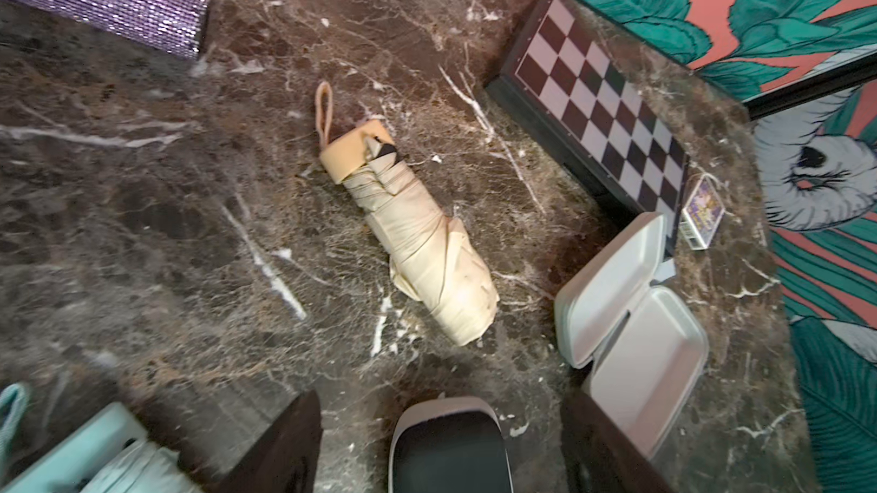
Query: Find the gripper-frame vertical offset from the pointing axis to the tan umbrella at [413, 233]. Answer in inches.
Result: down 1.6
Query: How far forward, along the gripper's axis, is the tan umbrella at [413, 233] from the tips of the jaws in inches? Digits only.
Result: 5.7
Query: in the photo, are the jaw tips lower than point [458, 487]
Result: no
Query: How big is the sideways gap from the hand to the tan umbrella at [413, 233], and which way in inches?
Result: left 0.6
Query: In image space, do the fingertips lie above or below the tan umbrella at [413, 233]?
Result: below
